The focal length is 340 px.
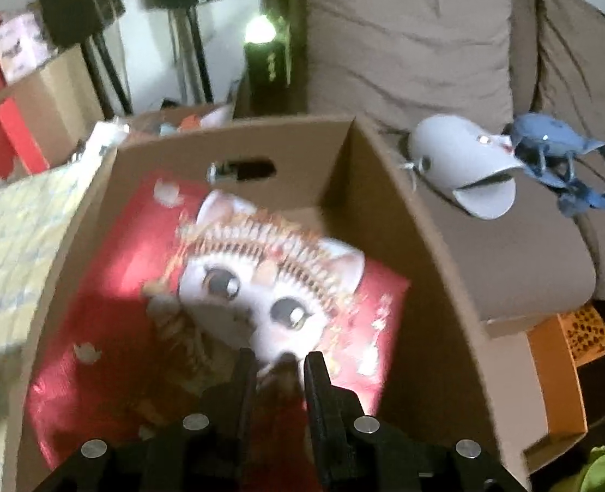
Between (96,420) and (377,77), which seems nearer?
(96,420)

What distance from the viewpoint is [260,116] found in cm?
41.6

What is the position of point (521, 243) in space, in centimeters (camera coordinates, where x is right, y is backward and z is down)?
(38.1, -49.1, -1.2)

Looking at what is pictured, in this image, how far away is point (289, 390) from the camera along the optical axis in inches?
5.15

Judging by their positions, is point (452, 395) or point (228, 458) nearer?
point (228, 458)

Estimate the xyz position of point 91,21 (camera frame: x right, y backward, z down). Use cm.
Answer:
(-46.1, -52.2, -52.7)

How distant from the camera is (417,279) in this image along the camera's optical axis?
199 mm

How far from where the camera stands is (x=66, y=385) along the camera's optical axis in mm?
104

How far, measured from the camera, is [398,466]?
0.059 metres

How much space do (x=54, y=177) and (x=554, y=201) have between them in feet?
2.860

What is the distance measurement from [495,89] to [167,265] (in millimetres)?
844

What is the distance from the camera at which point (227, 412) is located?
0.079 m

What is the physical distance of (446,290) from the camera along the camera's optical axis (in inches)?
6.50

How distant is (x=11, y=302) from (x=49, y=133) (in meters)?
0.633

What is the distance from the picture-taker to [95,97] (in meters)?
0.765

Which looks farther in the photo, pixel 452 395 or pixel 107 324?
pixel 452 395

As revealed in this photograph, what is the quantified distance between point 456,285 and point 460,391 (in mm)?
56
